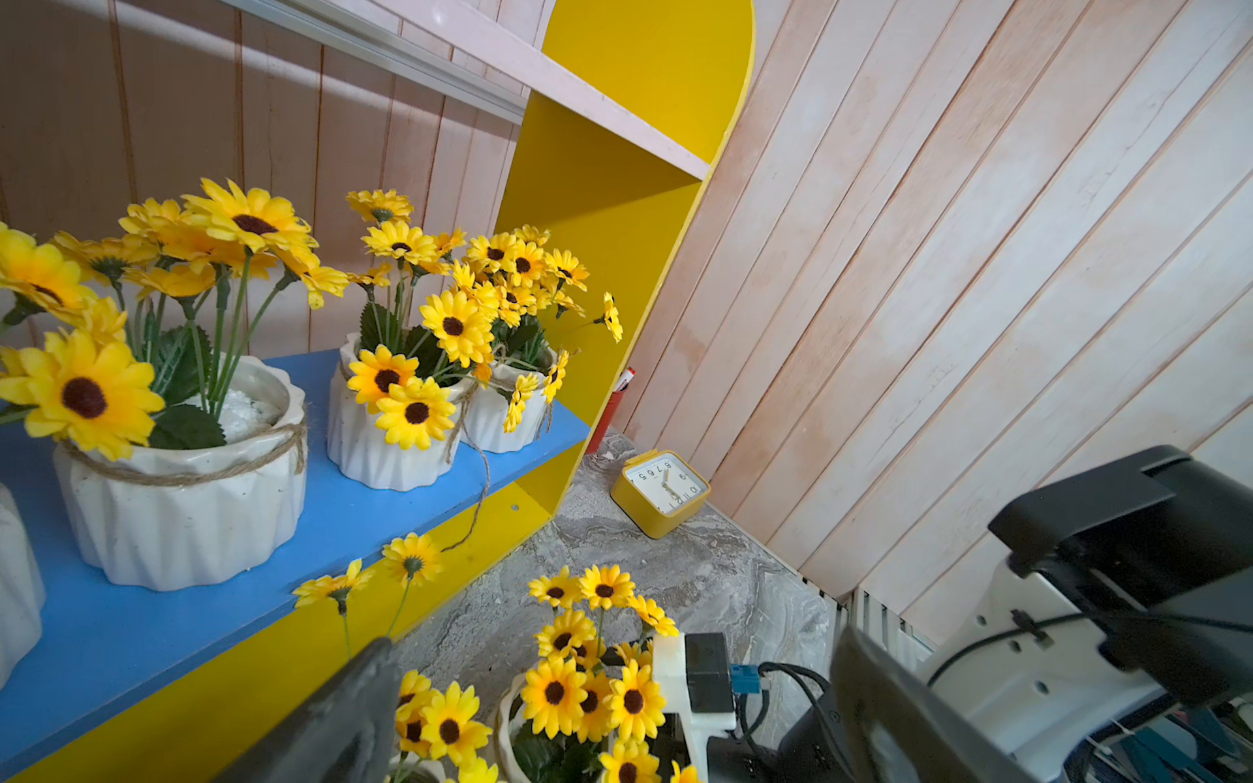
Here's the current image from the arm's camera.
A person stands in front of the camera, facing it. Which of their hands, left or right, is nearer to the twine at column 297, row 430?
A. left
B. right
B
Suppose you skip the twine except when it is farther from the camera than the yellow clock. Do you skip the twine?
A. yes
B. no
A
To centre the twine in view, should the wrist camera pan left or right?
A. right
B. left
B
